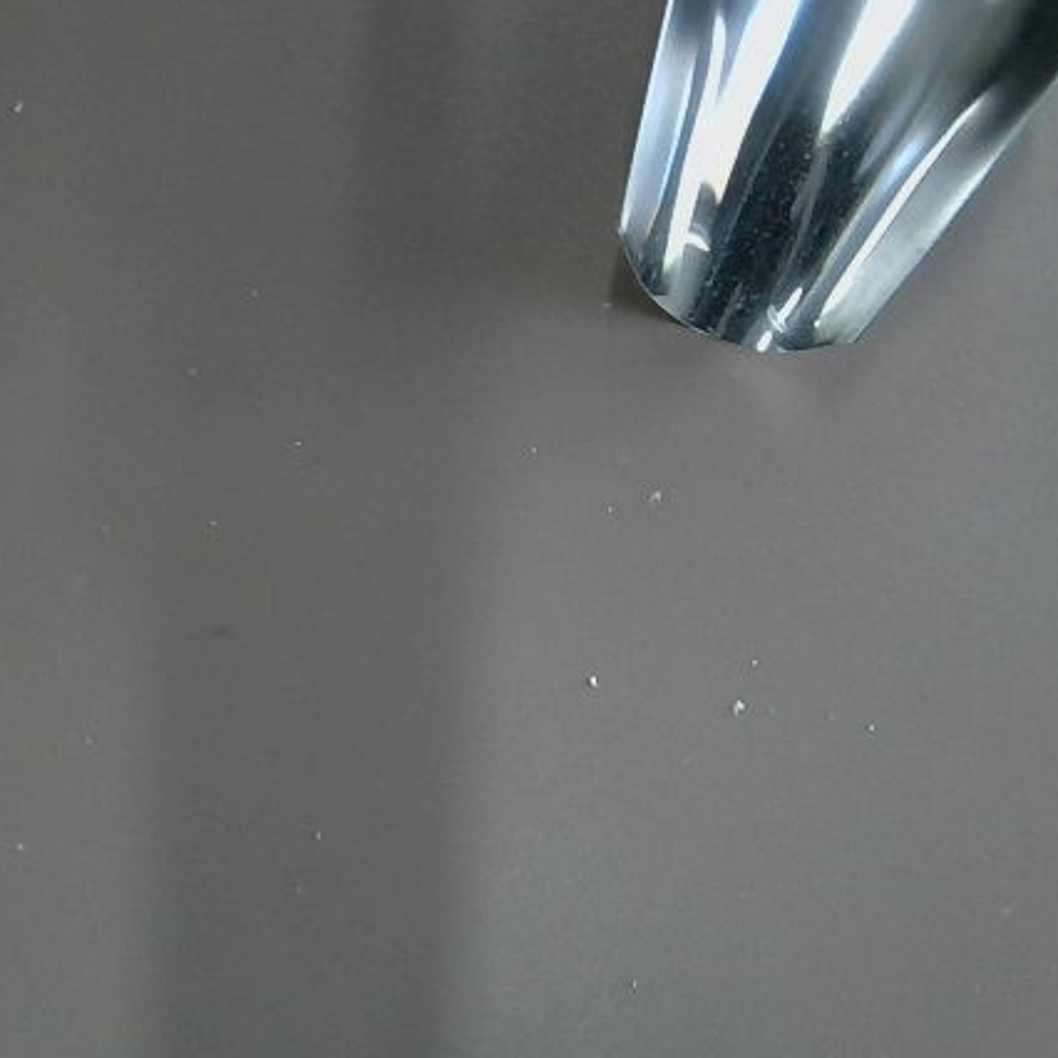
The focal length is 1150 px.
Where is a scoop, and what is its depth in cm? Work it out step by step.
Position in the image: (872, 21)
Edge pixels: (662, 40), (1016, 129)
Span in the image = √((1016 − 662)² + (129 − 40)²) = 365 px
Real span ≈ 8.8 cm
Depth = focal length × real span / span in the image = 1150 × 8.8 / 365 = 27.7 cm
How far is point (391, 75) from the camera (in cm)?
31.5
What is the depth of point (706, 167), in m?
0.293
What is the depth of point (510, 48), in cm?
31.3
